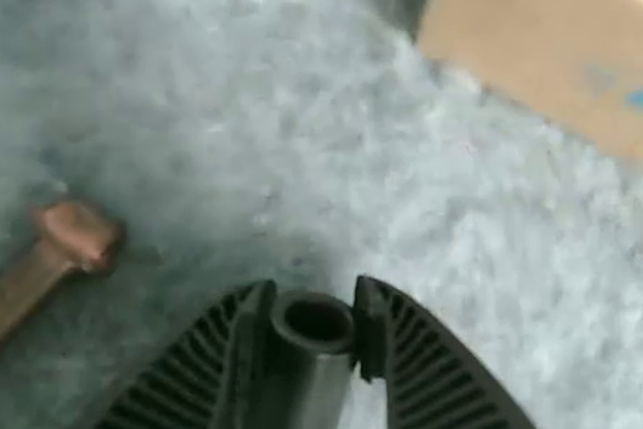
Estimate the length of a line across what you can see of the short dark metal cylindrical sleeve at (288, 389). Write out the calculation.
True span ≈ 1.6 cm
Opposite edges: (256, 381), (343, 404)
Apparent span = sqrt((343 - 256)^2 + (404 - 381)^2) = 90 px
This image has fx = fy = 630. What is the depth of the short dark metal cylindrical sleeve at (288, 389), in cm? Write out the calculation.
Depth = focal length * true span / apparent span = 630 * 1.6 / 90 = 11.2 cm
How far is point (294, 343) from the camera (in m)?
0.11
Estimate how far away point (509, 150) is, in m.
0.15
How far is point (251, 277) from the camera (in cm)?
13.4
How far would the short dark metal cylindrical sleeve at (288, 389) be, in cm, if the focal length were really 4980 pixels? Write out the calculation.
Depth = focal length * true span / apparent span = 4980 * 1.6 / 90 = 88.5 cm
